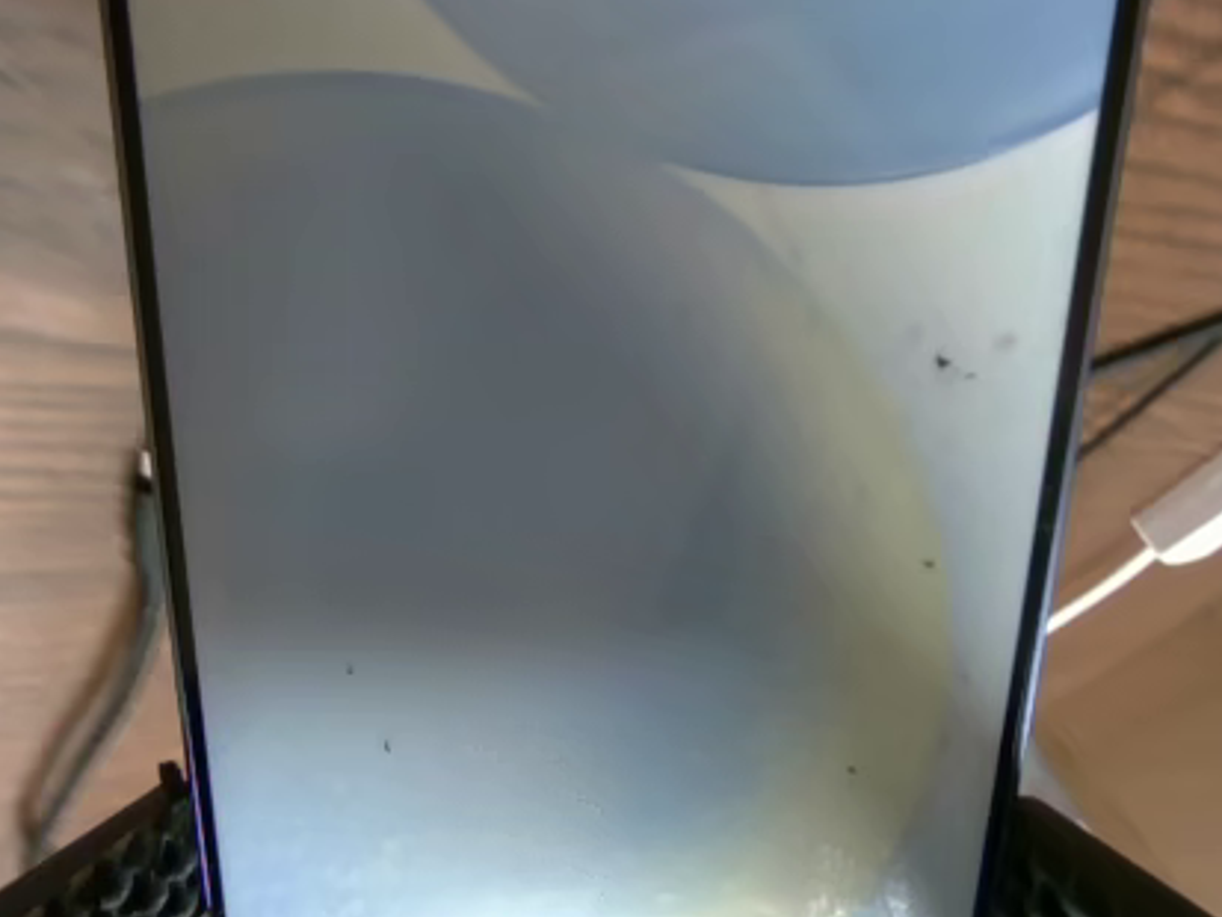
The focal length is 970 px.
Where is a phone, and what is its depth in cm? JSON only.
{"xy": [619, 244], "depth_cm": 7.0}
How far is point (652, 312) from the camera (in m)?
0.071
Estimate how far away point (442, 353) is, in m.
0.073
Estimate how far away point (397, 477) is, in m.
0.076
